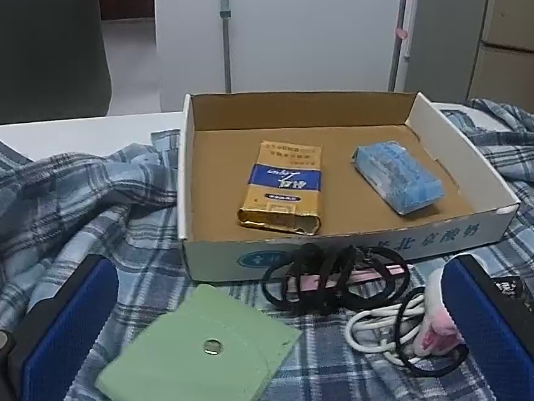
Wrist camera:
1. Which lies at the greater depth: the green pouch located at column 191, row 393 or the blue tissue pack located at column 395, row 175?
blue tissue pack
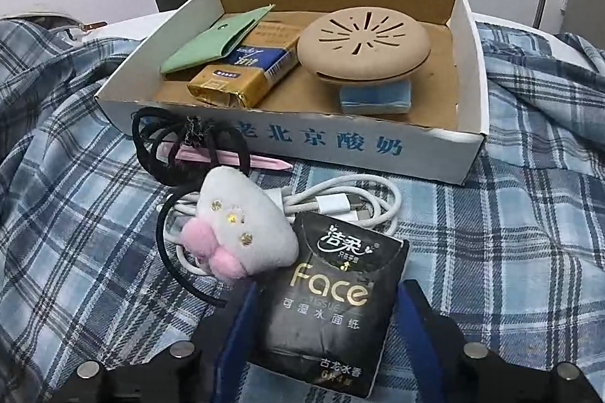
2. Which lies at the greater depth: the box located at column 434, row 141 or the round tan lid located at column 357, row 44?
round tan lid
